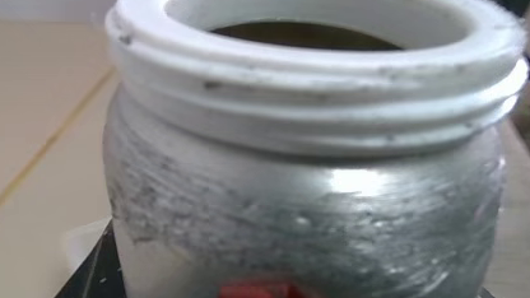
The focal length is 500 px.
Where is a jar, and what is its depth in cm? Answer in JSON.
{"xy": [213, 133], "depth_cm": 5.1}
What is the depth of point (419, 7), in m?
0.06
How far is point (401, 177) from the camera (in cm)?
5.2
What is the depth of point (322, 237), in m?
0.05
